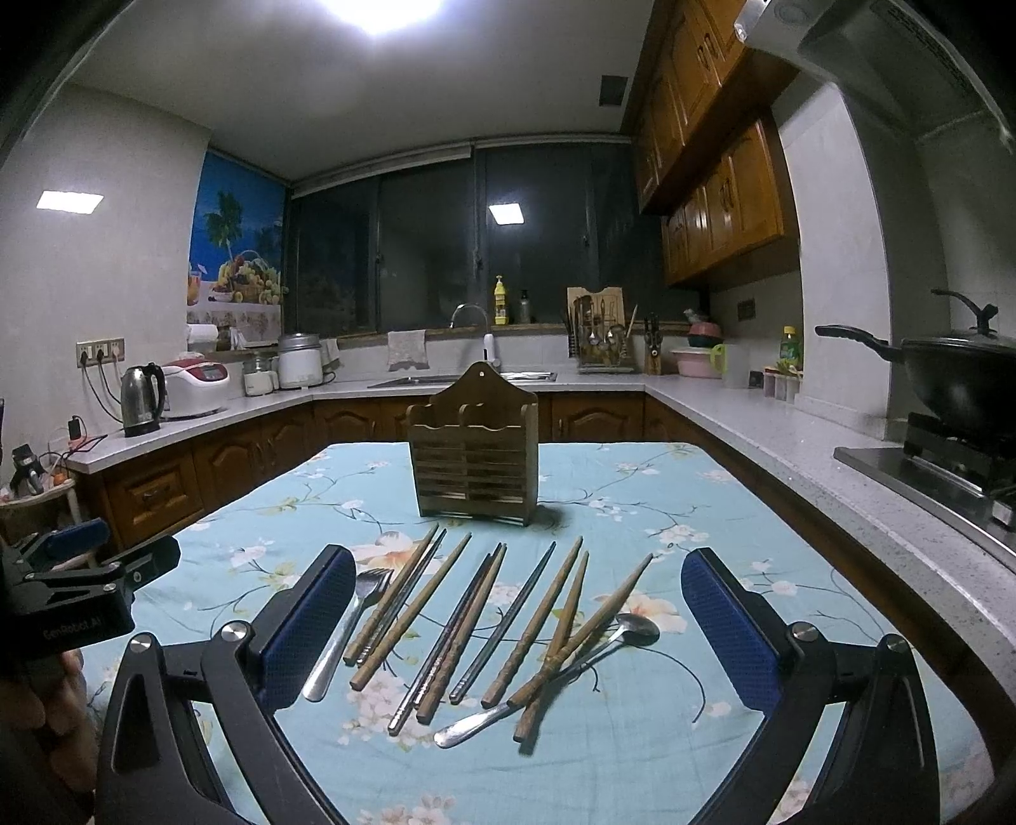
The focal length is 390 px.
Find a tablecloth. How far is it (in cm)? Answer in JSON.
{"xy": [635, 749], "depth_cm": 15.5}
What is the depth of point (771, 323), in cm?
129.7
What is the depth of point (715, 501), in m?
0.48
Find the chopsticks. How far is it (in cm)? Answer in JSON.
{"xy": [449, 628], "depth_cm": 27.3}
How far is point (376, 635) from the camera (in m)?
0.26
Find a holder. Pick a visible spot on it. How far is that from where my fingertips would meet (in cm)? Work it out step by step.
Where the fingertips would meet: at (519, 543), depth ≈ 12.9 cm
Holder: at (474, 454), depth ≈ 44.9 cm
Forward = object depth - fingertip depth = 44.9 - 12.9 = 32.0 cm
Right of the fingertips ≈ -4.9 cm
Down from the fingertips ≈ -1.5 cm
Straight-line distance = sqrt(forward^2 + right^2 + down^2) = sqrt(32.0^2 + (-4.9)^2 + (-1.5)^2) = 32.4 cm
